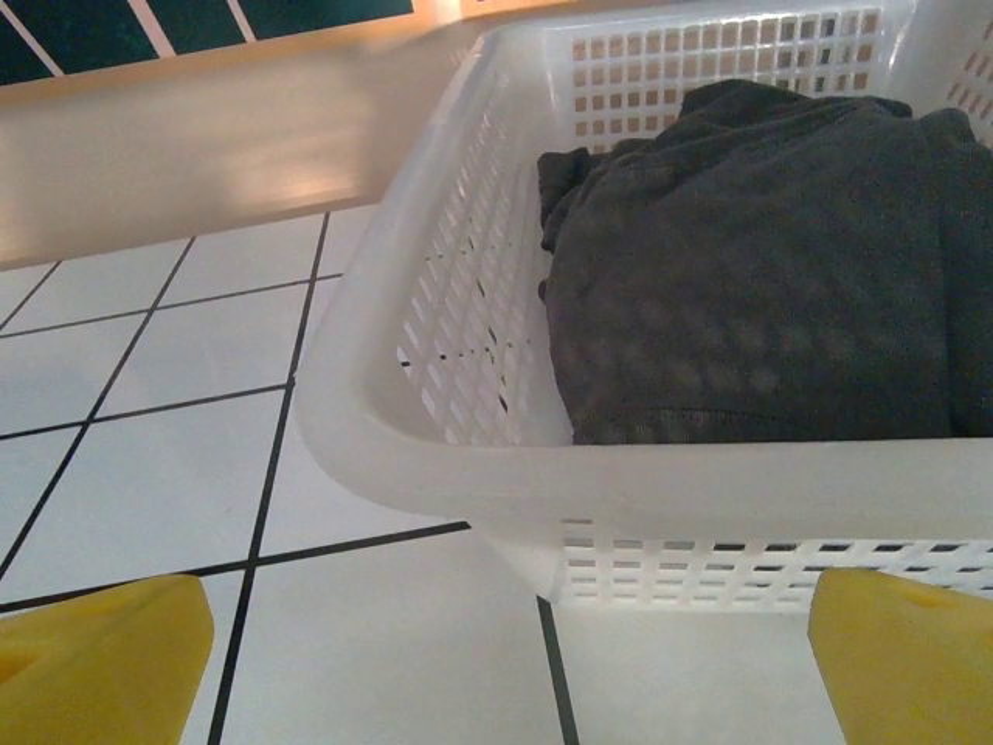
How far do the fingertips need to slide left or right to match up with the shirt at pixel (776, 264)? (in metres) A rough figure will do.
The lateral shift required before the jaws line up with the shirt at pixel (776, 264) is 0.09 m right.
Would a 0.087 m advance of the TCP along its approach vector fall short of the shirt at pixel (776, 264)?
yep
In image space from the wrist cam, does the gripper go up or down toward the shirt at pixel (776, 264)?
Going by the hand-eye camera, the hand must shift toward the shirt at pixel (776, 264) up.
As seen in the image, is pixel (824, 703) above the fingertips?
Nope.
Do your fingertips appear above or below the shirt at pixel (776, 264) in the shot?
The fingertips appear below the shirt at pixel (776, 264) in the shot.
